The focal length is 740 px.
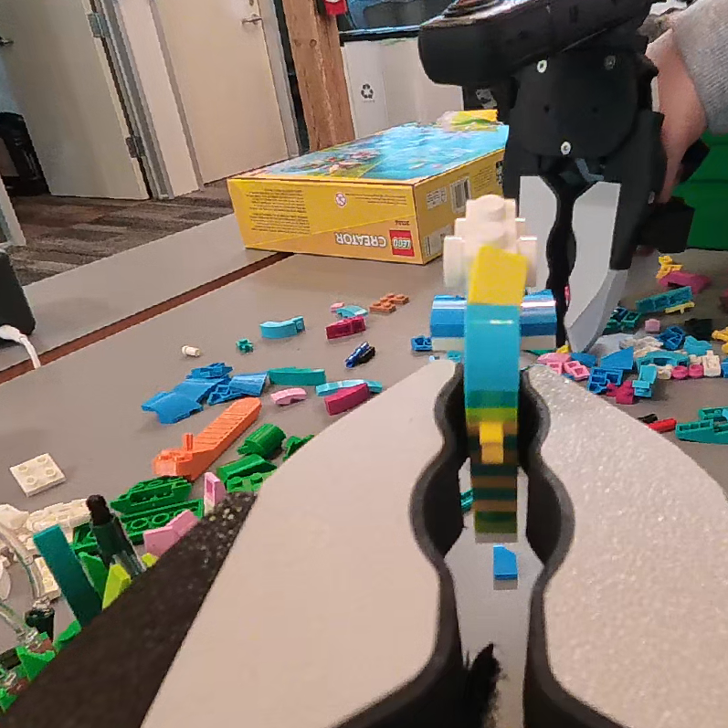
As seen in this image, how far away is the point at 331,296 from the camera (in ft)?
1.763

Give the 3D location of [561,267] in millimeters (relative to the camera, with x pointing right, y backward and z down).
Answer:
(109, -390, -51)

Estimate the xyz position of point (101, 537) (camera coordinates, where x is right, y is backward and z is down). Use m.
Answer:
(-0.069, -0.214, 0.049)

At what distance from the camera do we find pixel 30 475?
13.76 inches

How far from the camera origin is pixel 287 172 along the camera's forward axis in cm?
64.8

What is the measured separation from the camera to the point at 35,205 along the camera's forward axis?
503.9 cm

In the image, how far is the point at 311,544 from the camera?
3.45 inches

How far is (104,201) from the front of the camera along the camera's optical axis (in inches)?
196.29

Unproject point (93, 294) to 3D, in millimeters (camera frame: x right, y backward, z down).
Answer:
(-200, -619, -49)

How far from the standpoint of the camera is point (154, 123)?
4.690 meters

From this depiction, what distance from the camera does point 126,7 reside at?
4.480m

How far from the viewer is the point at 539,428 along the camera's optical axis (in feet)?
0.349
